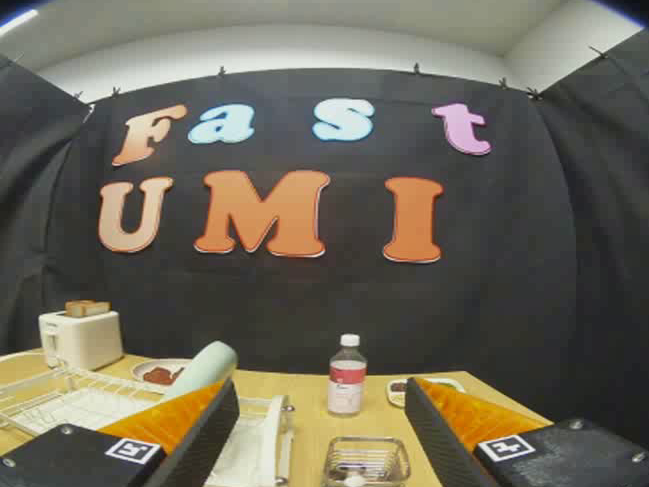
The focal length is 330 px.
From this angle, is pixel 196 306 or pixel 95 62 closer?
pixel 196 306

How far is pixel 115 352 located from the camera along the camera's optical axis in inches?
25.68

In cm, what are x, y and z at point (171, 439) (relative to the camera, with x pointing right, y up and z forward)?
(-4.7, -6.8, 7.5)

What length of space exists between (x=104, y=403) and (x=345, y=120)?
3.059ft

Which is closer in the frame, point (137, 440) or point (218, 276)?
point (137, 440)

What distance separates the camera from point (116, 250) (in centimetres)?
80.3

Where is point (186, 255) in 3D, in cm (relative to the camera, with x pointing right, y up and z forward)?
(-35.7, -3.1, 79.6)

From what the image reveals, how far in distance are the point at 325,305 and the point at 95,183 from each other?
2.711 feet

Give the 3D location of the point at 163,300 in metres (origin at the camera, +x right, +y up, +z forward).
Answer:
(-0.424, -0.166, 0.778)

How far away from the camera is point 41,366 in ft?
1.631

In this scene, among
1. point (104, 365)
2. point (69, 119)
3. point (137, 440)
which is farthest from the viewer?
point (69, 119)

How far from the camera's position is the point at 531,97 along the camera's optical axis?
84.8 centimetres

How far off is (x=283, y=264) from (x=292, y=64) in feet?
2.612

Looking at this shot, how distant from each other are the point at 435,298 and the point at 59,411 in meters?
0.853

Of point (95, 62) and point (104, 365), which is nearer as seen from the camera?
point (104, 365)

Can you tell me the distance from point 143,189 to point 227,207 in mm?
277

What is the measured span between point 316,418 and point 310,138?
2.477 ft

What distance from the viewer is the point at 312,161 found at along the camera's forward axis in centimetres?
82.9

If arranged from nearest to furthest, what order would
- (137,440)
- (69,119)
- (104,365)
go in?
(137,440), (104,365), (69,119)

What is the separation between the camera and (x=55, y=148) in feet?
2.581

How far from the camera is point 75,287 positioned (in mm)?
775

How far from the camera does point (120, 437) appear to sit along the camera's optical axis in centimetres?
6.3

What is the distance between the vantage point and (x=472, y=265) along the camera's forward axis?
31.07 inches
